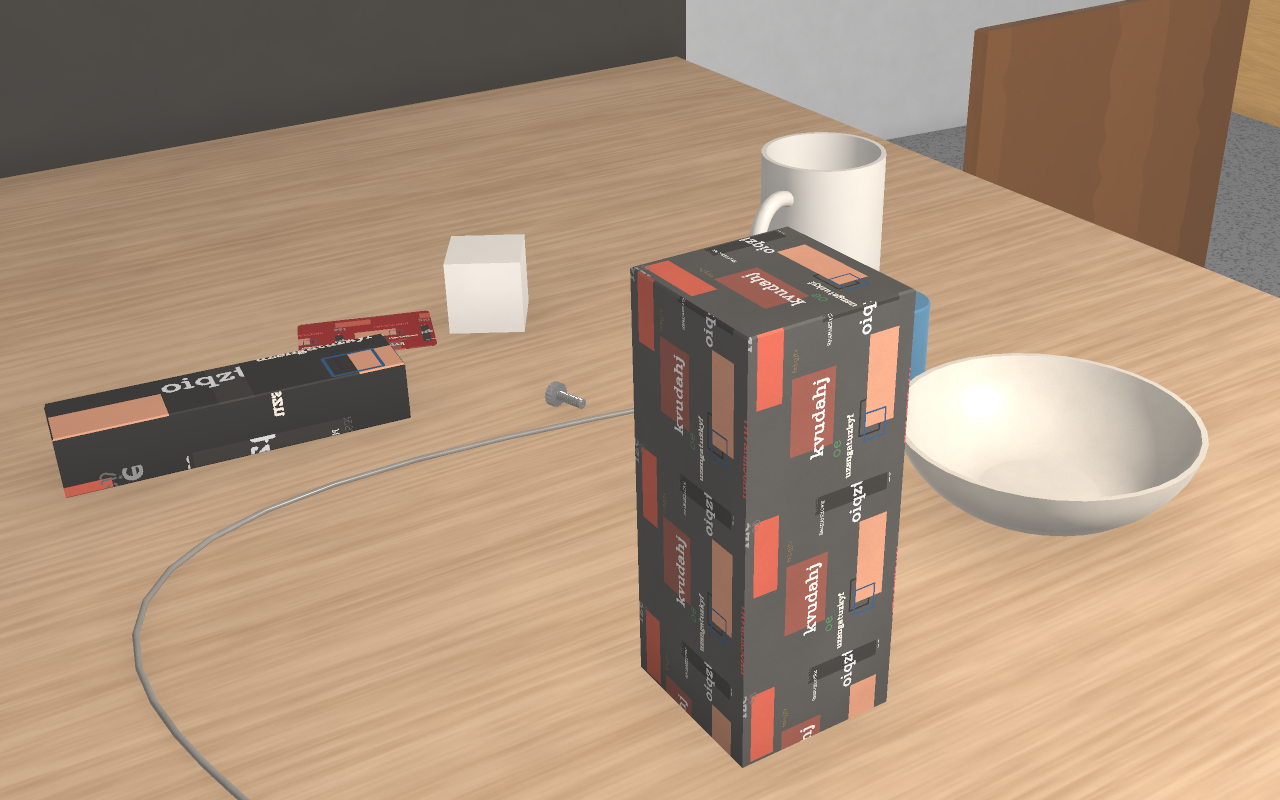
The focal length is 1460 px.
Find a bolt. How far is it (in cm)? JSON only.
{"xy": [561, 396], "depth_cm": 84.2}
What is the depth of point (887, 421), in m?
0.543
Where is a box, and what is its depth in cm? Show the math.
Pixel: (225, 413)
Edges: (54, 451), (405, 370)
Apparent size = sqrt((405 - 54)**2 + (451 - 370)**2) = 360 px
Physical size ~ 18.9 cm
Distance from the camera = focal length * physical size / apparent size = 1460 * 18.9 / 360 = 76.6 cm
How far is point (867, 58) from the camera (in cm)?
384.6
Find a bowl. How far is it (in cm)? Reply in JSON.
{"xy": [1051, 441], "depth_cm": 78.6}
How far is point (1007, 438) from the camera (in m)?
0.789
